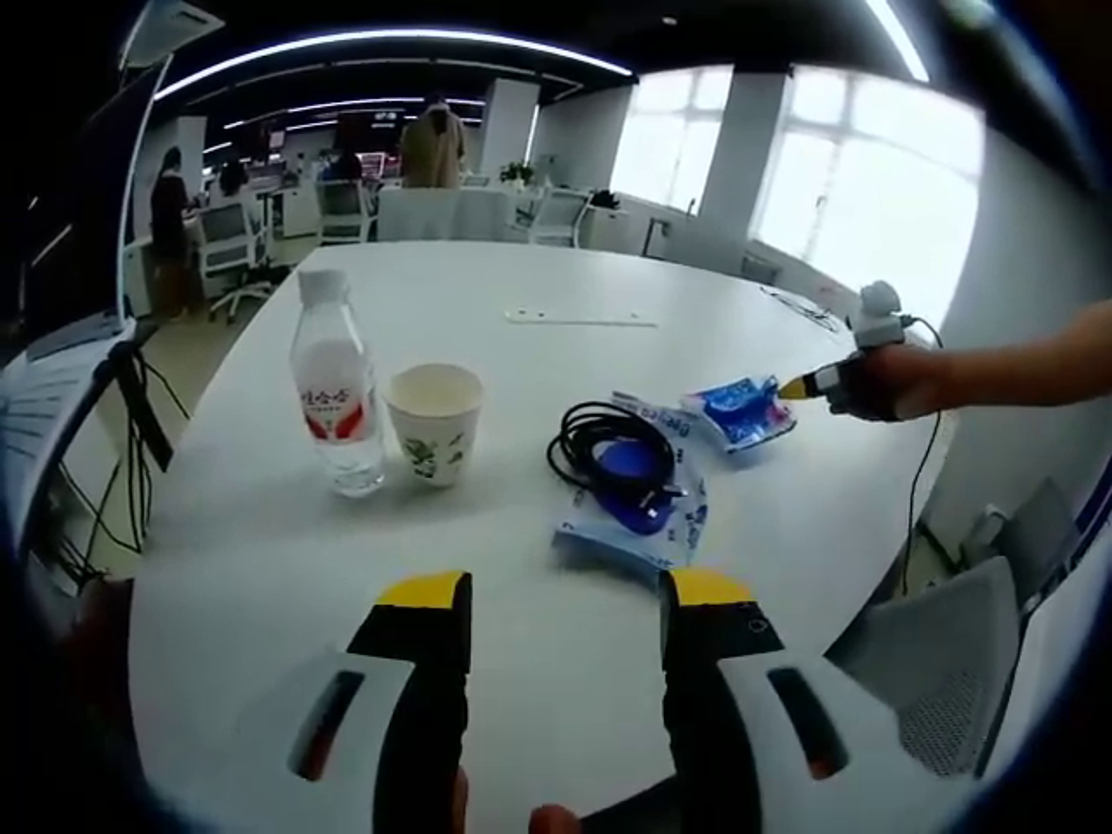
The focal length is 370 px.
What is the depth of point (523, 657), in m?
0.185
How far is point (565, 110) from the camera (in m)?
4.668
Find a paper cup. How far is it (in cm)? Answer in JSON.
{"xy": [435, 400], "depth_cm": 27.3}
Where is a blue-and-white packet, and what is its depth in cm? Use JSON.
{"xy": [669, 548], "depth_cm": 26.2}
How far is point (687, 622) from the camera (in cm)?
8.0
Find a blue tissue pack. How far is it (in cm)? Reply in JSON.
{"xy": [742, 416], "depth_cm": 38.8}
